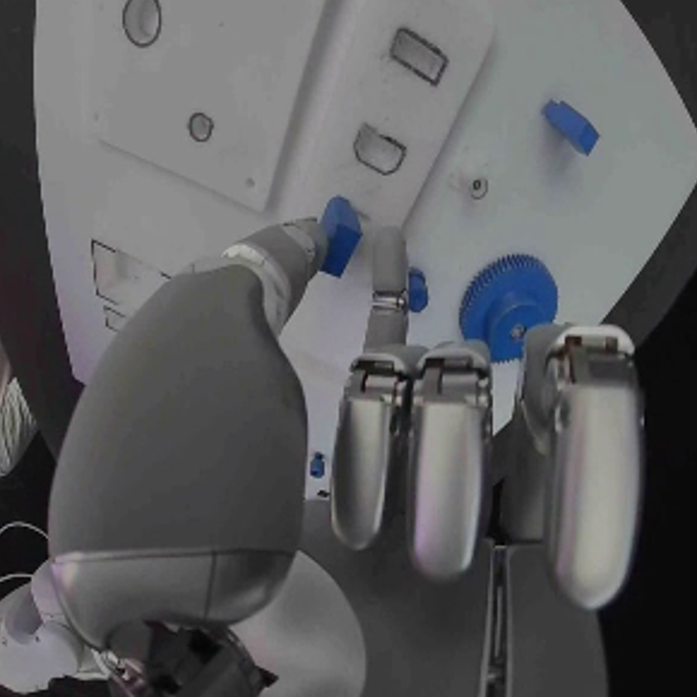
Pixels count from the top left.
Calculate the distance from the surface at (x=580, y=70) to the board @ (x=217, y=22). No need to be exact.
approx. 17cm

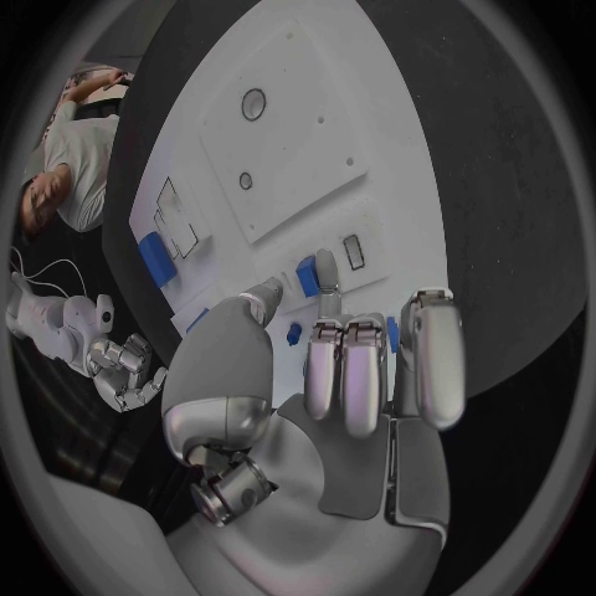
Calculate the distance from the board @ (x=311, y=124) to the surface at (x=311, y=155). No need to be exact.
approx. 2cm

